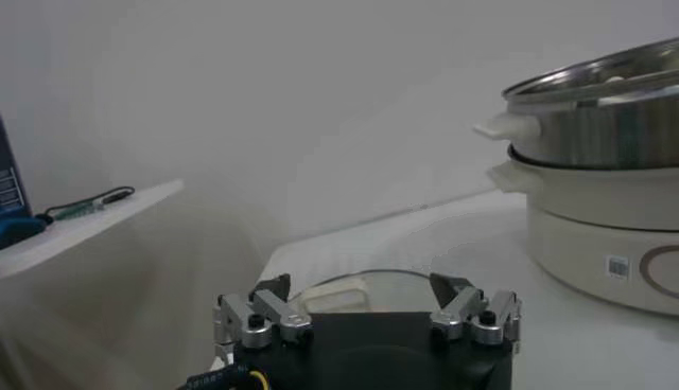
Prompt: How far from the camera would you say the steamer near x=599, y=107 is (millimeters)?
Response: Estimated at 278mm.

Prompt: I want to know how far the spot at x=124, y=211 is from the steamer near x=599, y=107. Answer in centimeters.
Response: They're about 58.8cm apart.

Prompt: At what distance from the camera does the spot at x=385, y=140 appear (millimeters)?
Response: Depth: 711mm.

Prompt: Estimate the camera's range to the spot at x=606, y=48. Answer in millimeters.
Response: 634mm.

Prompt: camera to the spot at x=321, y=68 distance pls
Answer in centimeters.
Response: Its depth is about 67.8cm.

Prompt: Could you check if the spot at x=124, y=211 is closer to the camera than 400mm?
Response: No

